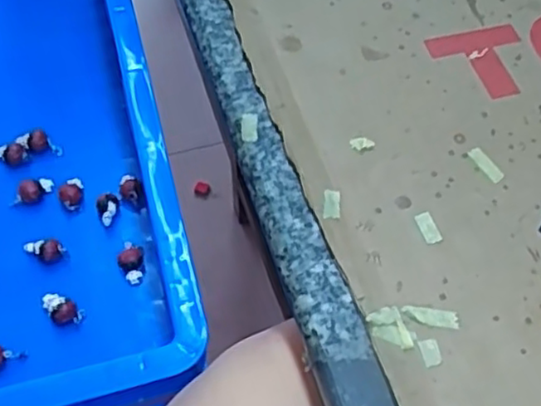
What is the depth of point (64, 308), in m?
0.509
